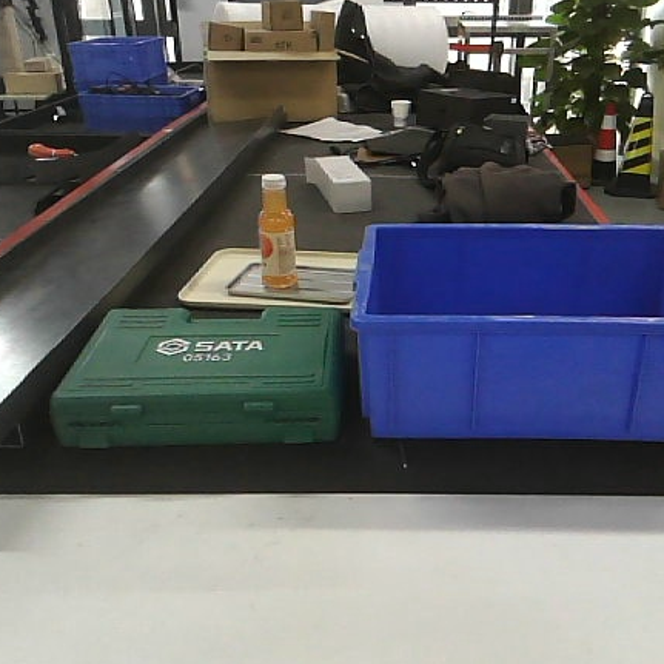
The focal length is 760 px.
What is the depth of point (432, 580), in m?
0.792
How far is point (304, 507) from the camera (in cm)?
89.6
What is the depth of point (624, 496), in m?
0.914
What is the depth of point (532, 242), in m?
1.156
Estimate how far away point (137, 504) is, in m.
0.908
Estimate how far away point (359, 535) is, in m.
0.857
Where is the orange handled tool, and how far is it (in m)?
(43, 153), 2.782 m
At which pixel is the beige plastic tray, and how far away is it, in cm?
(208, 284), 138.3 cm
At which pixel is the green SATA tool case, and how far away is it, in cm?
(128, 378), 94.8 cm
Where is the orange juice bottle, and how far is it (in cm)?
(278, 224), 132.6 cm
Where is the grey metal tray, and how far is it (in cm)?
(315, 285), 137.5 cm
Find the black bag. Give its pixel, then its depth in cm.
(501, 139), 213.6 cm
